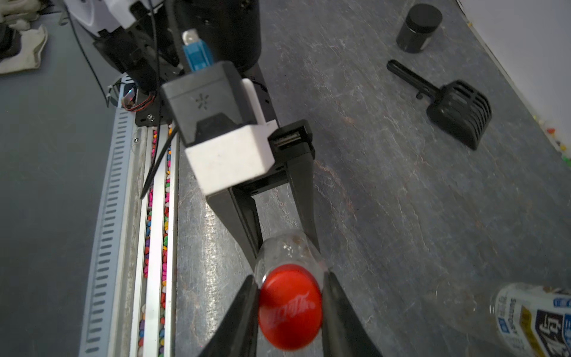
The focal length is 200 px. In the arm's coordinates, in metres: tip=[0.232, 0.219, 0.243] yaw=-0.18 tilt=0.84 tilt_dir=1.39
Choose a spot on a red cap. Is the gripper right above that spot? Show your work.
Red cap: pixel (290, 312)
Spot straight below the gripper: (288, 287)
Error right in the picture ≈ 0.001 m
Error up in the picture ≈ -0.009 m
Picture right, in the arm's axes = (cos(yaw), sin(yaw)) = (cos(-0.18), sin(-0.18)) = (0.984, -0.179)
Picture up, in the arm's axes = (-sin(yaw), cos(yaw)) = (0.179, 0.984)
Move = error right × picture right + error up × picture up = 0.001 × (0.984, -0.179) + (-0.009) × (0.179, 0.984) = (-0.001, -0.009) m
Goal = tip + move = (0.232, 0.219) + (-0.001, -0.009) = (0.231, 0.210) m
Distance to move = √((-0.001)² + (-0.009)²) = 0.009 m
Lined up (within 0.02 m)? 0.009 < 0.02, so yes
